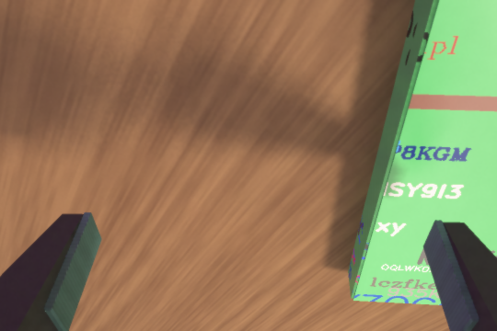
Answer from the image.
the surface at (304, 127) horizontal offset from tool tip: 1.4 cm to the right.
the surface at (141, 13) sideways correction: 3.5 cm to the left.
the surface at (206, 180) left-right relation to gripper: Left.
TCP approach offset of the surface at (141, 13): 3.5 cm.
the surface at (206, 180) approach depth from the fingertips: 3.4 cm.
